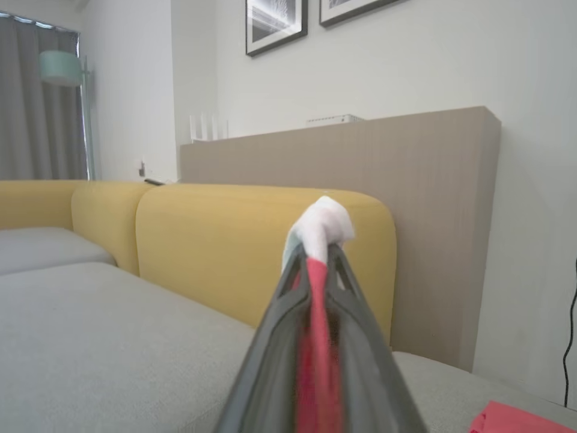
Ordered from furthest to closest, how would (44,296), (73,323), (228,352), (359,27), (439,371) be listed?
(359,27)
(44,296)
(73,323)
(228,352)
(439,371)

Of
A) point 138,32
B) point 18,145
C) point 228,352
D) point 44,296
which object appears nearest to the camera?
point 228,352

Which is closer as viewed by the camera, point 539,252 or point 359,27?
point 539,252

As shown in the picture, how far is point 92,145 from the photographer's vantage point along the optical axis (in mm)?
2810

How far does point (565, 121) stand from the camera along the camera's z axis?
71.3 cm

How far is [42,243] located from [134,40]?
1358mm

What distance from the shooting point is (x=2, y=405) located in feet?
1.464

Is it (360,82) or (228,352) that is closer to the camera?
(228,352)

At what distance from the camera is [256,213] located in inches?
31.64

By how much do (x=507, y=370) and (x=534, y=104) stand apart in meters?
0.810

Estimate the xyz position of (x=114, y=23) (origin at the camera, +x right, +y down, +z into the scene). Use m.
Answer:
(-1.242, -1.384, 2.209)

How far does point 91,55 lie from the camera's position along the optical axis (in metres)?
2.620

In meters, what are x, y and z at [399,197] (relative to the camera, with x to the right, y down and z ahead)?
(0.321, -0.054, 0.821)

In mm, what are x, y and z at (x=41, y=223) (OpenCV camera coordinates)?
(-1699, 49, 2124)

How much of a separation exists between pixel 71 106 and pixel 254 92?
2244 mm

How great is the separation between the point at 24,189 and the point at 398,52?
2457 mm

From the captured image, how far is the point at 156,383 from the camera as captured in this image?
501 millimetres

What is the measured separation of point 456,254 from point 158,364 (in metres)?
0.718

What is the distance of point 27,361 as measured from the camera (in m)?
0.552

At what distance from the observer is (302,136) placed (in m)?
1.064

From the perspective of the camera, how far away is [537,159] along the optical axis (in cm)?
76.3

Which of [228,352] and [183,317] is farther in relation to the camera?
[183,317]

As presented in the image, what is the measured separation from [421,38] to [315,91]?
1.583 ft
